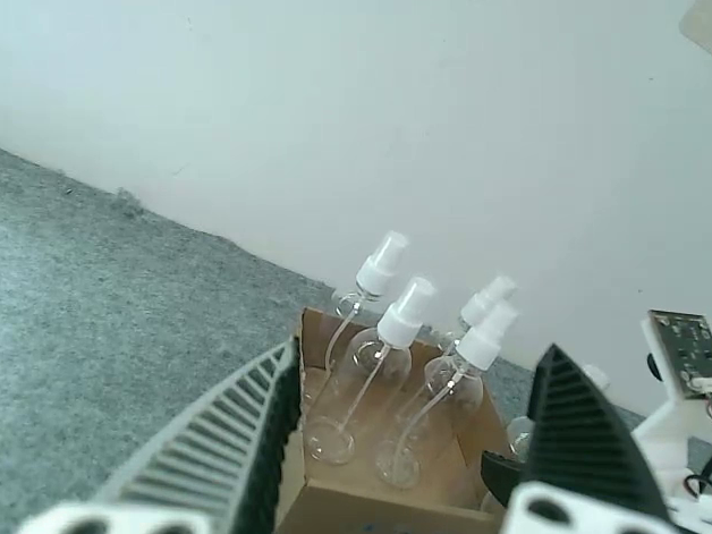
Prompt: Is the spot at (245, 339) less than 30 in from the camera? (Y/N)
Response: Y

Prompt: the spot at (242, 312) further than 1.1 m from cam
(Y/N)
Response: N

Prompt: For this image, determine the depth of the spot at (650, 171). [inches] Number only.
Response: 18.7

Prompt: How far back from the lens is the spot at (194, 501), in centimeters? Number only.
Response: 8.1

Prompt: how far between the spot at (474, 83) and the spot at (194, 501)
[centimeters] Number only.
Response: 43.9

